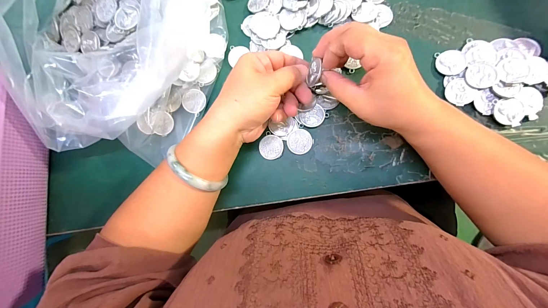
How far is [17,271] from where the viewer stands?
0.260 meters

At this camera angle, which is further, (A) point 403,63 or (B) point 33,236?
(B) point 33,236

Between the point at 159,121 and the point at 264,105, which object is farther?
the point at 159,121

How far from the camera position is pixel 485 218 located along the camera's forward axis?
0.760ft

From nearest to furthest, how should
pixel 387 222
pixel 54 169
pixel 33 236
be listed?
pixel 387 222 < pixel 33 236 < pixel 54 169

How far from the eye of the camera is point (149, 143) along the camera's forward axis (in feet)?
0.956

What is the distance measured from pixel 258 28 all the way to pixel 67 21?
236mm

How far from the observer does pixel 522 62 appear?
25.3 cm

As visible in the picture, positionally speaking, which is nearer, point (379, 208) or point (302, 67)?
point (302, 67)

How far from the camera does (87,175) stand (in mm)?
312

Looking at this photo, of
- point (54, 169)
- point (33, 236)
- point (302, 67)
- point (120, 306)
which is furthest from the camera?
point (54, 169)

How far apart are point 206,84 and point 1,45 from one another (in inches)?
7.63

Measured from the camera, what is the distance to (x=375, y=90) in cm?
21.0

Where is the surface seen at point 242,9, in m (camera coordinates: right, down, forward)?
(-0.041, -0.188, 0.315)

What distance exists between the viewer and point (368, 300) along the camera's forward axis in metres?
0.164

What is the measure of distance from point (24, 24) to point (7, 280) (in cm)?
28.4

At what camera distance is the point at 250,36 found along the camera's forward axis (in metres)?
0.306

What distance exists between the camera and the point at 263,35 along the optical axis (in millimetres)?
293

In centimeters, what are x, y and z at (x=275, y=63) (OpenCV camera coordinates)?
(0.1, -9.5, 25.2)

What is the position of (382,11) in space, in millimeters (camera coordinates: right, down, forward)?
(129, -170, 287)

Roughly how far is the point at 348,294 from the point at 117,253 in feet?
0.643

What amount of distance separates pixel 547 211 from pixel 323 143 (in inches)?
7.68
